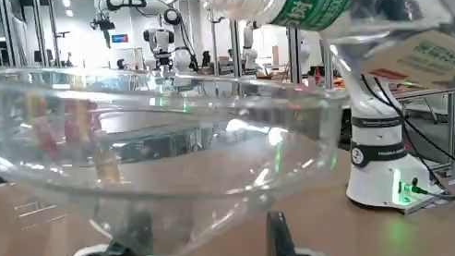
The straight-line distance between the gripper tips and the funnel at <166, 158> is 2.8 in.
